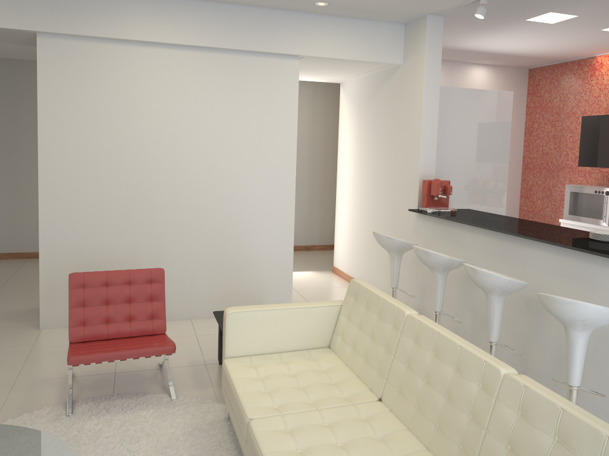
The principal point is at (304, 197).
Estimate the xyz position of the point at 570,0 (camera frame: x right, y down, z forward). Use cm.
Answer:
(237, -176, 470)

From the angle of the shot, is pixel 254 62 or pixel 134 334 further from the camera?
pixel 254 62

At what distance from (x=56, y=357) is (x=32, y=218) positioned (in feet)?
14.2

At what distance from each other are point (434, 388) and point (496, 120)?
4.15 metres

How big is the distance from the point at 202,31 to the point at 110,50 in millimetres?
884

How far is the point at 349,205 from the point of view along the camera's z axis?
7.21 m

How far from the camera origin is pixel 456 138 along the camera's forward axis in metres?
5.75

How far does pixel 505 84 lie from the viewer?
8.22 m

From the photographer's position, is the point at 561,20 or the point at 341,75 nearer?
the point at 561,20

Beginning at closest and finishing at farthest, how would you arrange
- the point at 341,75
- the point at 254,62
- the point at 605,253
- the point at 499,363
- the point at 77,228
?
the point at 499,363
the point at 605,253
the point at 77,228
the point at 254,62
the point at 341,75

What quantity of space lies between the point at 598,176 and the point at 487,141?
2.26 m

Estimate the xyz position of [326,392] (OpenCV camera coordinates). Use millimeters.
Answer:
(120, 1084, 2911)

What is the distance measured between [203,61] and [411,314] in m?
3.51

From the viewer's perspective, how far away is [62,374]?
4051 millimetres

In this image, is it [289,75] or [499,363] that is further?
[289,75]

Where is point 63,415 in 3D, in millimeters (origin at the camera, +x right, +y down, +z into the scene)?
(-1561, 1420, 3408)

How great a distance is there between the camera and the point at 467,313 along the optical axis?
4.66 metres

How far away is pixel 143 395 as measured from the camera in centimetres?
372

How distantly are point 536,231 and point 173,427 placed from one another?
2.96 meters

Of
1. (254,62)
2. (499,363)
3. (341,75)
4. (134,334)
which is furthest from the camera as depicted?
(341,75)

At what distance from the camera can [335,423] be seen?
8.55ft

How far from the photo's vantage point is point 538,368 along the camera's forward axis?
3838mm

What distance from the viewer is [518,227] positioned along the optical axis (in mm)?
4268
